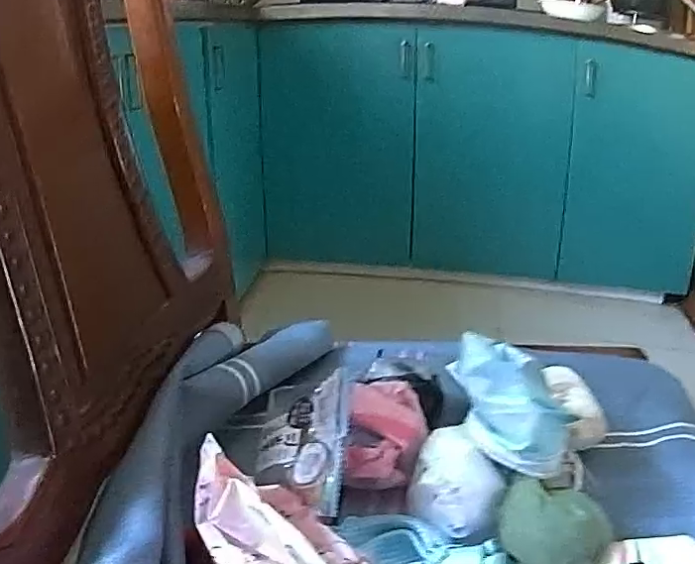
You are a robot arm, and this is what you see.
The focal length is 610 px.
Q1. Taking 20cm as the threshold, is pixel (x=237, y=433) beyond it from the camera? Return a boolean.
A1. true

Q2. Along the viewing direction, how far away is pixel (x=235, y=558)?
A2. ~25.2cm

Q3. Depth to pixel (x=141, y=218), please.
A3. ~39.5cm

Q4. What's the camera depth reading for pixel (x=478, y=299)?
A4. ~168.8cm

Q5. Checking: how far is pixel (x=379, y=459) from my camera right now?
A5. ~35.2cm

